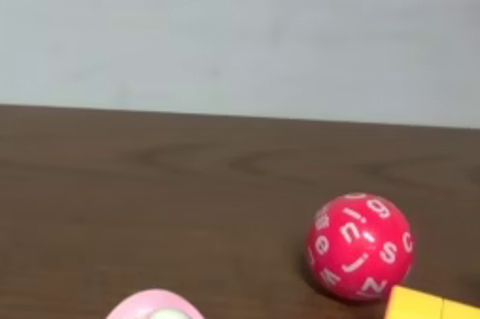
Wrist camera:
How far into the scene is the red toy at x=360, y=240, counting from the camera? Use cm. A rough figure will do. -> 34cm.
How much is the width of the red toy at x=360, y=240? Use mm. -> 59mm.
